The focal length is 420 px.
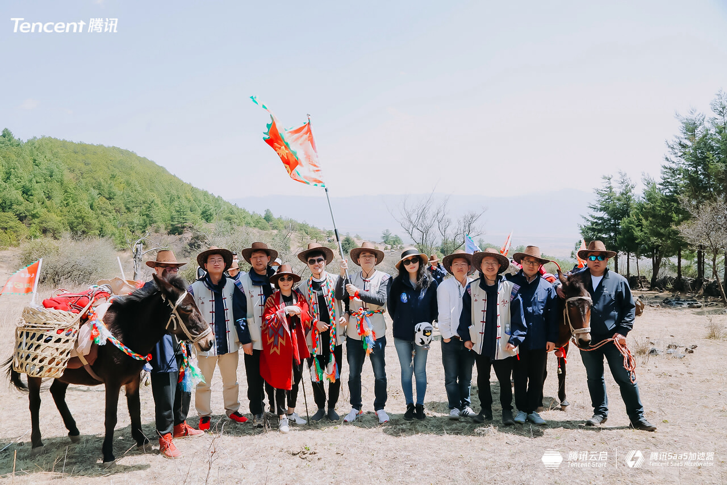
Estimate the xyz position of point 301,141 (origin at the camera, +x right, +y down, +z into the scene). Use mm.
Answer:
(-818, -1334, 5598)

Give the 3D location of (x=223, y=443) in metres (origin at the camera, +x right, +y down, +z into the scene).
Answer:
(-1.56, 2.24, 4.70)

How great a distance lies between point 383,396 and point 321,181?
2916 mm

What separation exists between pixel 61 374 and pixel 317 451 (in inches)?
104

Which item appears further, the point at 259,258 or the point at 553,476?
the point at 259,258

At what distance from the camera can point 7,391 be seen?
6926mm

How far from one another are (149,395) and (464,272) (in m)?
5.44

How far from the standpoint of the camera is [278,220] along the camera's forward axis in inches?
2751

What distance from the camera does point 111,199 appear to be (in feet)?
244

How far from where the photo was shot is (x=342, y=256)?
16.7 ft

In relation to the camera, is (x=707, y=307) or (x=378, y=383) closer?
(x=378, y=383)

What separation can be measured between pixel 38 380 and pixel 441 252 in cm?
2032

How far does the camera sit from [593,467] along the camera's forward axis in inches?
161

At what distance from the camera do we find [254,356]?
5.17 meters

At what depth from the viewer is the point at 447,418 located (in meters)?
5.52

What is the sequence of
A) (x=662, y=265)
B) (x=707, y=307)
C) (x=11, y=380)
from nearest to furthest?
1. (x=11, y=380)
2. (x=707, y=307)
3. (x=662, y=265)

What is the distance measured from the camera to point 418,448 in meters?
4.56

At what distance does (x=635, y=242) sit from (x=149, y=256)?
41.2m

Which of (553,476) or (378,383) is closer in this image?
(553,476)

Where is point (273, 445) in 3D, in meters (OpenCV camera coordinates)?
(-0.99, 2.23, 4.64)

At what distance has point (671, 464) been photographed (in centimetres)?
411

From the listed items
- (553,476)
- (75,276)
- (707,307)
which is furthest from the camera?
(75,276)

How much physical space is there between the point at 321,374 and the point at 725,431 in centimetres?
476
